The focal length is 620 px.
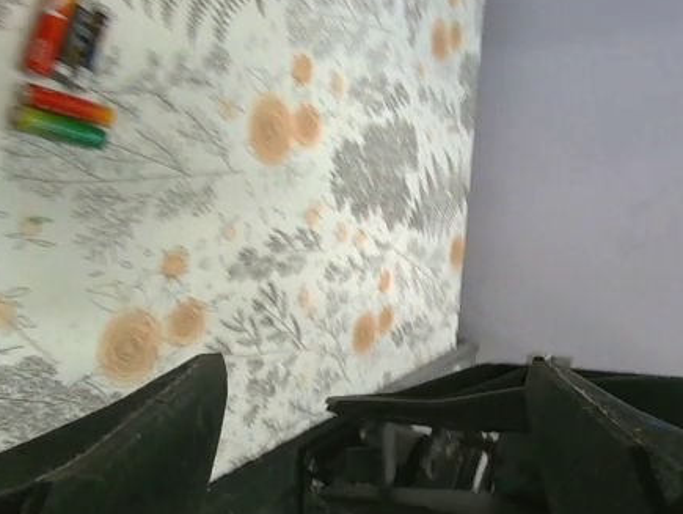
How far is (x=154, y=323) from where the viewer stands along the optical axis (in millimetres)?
360

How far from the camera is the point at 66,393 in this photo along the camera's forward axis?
31.7 centimetres

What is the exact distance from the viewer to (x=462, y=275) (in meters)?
0.798

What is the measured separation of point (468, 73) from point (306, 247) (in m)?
0.342

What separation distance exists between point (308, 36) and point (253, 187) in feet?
0.393

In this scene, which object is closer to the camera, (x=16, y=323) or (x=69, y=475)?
(x=69, y=475)

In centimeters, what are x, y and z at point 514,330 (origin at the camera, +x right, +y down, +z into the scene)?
(22.3, 9.5, 77.9)

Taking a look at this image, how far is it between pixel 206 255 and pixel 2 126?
0.139 m

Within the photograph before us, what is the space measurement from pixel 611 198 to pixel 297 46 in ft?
1.439

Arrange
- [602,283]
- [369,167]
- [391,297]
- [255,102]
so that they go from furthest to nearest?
[602,283], [391,297], [369,167], [255,102]

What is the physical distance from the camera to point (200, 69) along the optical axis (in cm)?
36.9

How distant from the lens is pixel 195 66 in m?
0.366

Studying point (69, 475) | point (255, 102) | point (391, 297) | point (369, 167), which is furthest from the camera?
point (391, 297)

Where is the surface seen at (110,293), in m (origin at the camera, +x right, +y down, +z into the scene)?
(-0.122, 0.019, 0.333)

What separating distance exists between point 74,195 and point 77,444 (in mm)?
243

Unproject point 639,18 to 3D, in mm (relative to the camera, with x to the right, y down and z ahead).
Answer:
(328, -262, 670)

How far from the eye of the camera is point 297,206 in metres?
0.461

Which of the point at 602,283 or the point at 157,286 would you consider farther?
the point at 602,283

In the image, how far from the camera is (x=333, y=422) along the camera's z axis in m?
0.542

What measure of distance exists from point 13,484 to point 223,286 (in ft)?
1.093

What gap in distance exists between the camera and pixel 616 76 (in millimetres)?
688

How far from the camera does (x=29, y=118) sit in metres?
0.281

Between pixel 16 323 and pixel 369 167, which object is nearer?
pixel 16 323
